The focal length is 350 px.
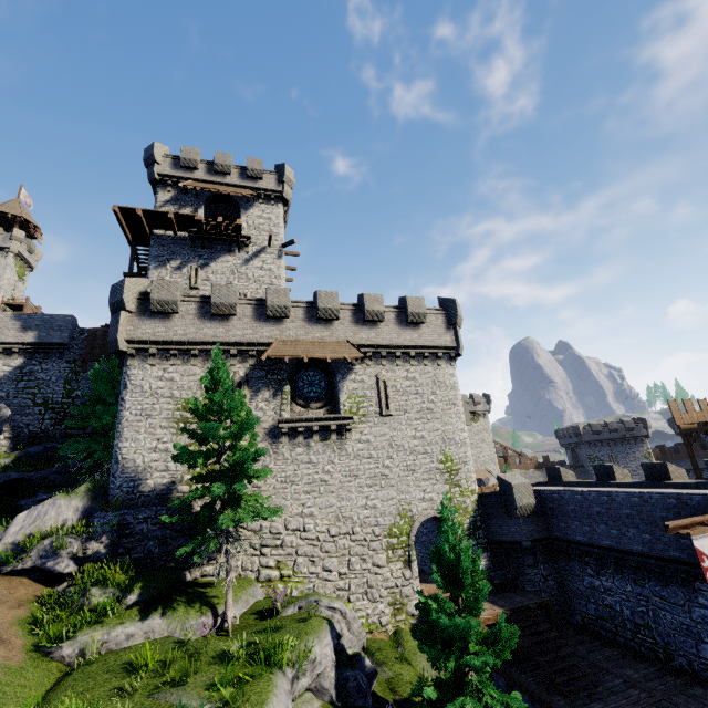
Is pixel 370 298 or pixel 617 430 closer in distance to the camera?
pixel 370 298

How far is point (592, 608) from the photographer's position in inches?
723

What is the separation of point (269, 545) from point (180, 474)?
5528 mm

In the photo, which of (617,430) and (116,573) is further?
(617,430)

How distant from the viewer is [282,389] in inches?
785

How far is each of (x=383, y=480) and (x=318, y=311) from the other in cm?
1057

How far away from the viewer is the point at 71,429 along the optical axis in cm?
2766

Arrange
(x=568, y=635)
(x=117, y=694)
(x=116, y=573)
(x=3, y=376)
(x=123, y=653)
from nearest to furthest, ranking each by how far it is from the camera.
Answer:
1. (x=117, y=694)
2. (x=123, y=653)
3. (x=116, y=573)
4. (x=568, y=635)
5. (x=3, y=376)

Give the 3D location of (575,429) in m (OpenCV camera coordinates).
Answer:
(38.24, 13.06, 61.03)

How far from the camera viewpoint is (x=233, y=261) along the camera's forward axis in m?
27.7

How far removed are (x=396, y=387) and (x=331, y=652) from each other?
43.9ft

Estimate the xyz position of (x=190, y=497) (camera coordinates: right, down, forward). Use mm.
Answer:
(-6525, 5729, 14156)

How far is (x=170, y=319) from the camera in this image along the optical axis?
19.2 m

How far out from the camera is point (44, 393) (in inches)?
1100

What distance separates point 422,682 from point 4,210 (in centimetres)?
7478

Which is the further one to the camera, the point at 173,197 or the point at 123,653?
the point at 173,197

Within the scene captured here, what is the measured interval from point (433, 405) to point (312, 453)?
8.21 meters

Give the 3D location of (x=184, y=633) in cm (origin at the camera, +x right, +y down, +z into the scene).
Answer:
(-595, 980, 1241)

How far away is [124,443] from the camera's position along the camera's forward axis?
1706 cm

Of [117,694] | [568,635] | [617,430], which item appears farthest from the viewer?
[617,430]

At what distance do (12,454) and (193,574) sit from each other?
19518 mm

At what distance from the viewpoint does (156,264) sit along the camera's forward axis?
2588 centimetres

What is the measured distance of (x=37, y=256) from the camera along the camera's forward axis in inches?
2233
